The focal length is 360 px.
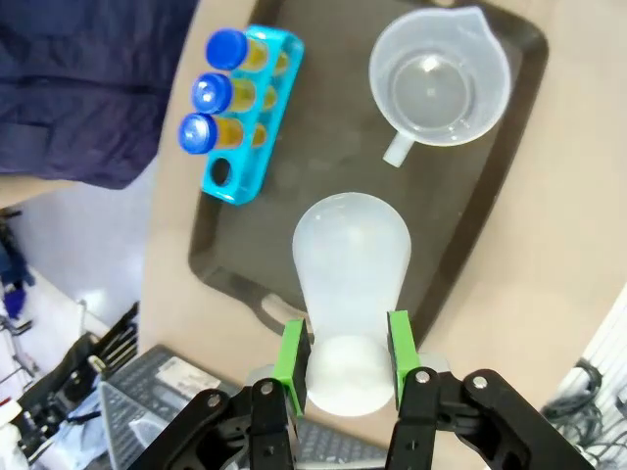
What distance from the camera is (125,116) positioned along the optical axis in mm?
418

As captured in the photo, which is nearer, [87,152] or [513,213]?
[513,213]

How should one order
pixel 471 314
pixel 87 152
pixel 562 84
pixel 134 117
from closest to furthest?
pixel 562 84
pixel 471 314
pixel 87 152
pixel 134 117

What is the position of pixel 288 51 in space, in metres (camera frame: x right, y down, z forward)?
(-0.026, -0.179, 0.304)

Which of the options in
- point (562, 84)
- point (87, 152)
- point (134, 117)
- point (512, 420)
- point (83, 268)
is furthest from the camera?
point (83, 268)

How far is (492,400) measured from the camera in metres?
0.09

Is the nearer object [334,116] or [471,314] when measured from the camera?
[334,116]

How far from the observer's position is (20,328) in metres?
2.24

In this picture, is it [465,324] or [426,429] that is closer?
[426,429]

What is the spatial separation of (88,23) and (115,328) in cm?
149.9

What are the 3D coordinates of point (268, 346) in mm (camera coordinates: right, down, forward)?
(-62, 140, 454)

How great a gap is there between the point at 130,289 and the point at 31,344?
187.7cm

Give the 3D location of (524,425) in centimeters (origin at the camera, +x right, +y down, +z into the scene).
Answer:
(5.6, 5.0, 7.5)

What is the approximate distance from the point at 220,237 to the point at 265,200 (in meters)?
0.08

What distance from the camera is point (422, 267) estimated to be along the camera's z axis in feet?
1.20

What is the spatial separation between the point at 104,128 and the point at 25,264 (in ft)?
8.47

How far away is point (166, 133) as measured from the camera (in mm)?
399

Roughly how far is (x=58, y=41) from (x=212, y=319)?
410 mm

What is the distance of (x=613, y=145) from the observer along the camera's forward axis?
271 mm

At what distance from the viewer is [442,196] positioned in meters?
0.34

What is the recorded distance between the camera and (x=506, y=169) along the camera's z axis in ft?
0.95

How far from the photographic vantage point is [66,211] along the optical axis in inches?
69.33

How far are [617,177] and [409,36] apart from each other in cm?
27.3
